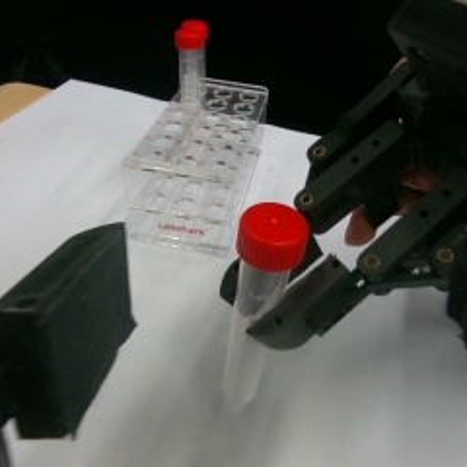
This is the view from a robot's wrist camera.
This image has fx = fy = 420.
What width must the gripper clear to close on the red cap at (273, 238)?
(A) 0.043 metres (B) 0.009 metres (C) 0.004 metres (D) 0.020 metres
=> (D) 0.020 metres
